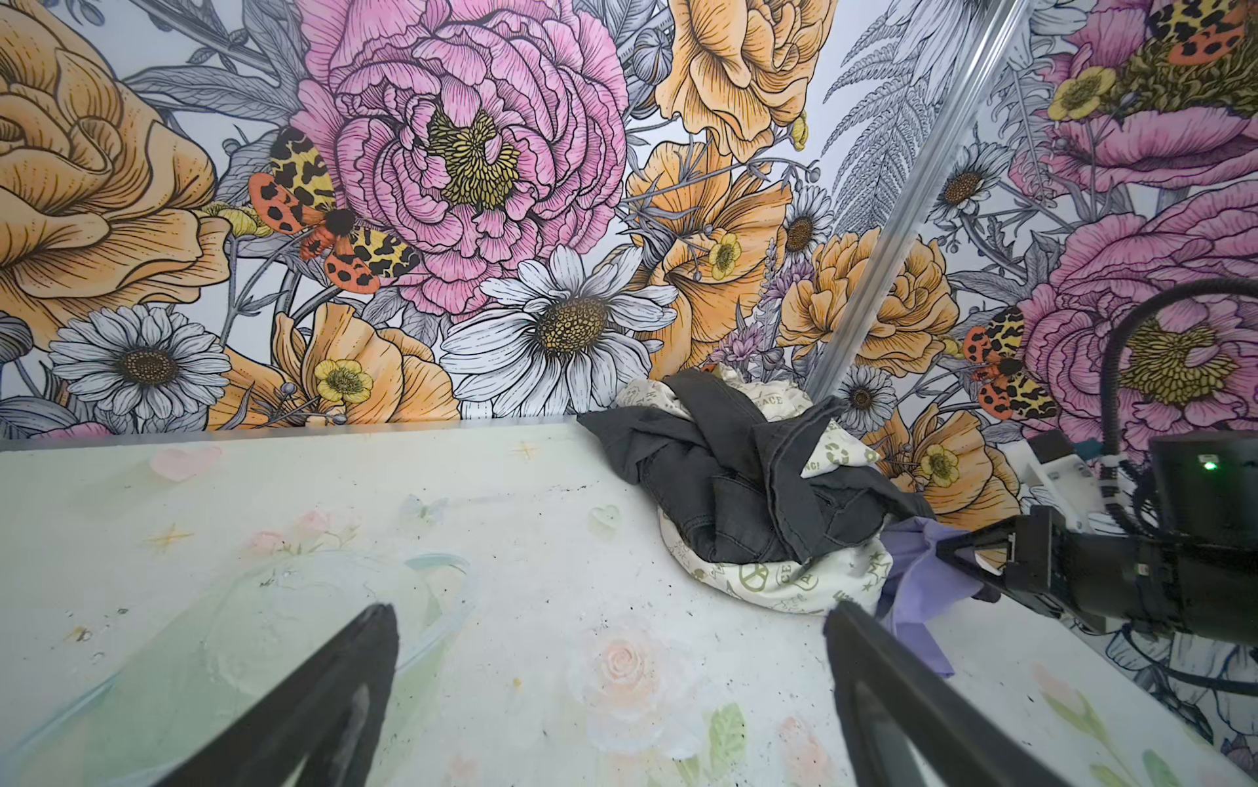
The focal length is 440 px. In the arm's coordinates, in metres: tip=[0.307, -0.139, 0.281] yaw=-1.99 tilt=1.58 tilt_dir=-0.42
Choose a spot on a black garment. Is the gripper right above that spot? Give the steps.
Black garment: pixel (718, 468)
Going straight down, the gripper lands: below the picture
Error right in the picture ≈ 0.173 m
Error up in the picture ≈ 0.343 m
Picture right, in the arm's axes = (cos(yaw), sin(yaw)) = (cos(-1.99), sin(-1.99)) = (-0.407, -0.913)
Picture up, in the arm's axes = (-sin(yaw), cos(yaw)) = (0.913, -0.407)
Move = error right × picture right + error up × picture up = 0.173 × (-0.407, -0.913) + 0.343 × (0.913, -0.407) = (0.243, -0.298) m
New position = tip + move = (0.307, -0.139) + (0.243, -0.298) = (0.550, -0.437) m
Length of the move = √(0.243² + (-0.298)²) = 0.385 m
Lined up (within 0.02 m)? 0.385 ≥ 0.02, so no
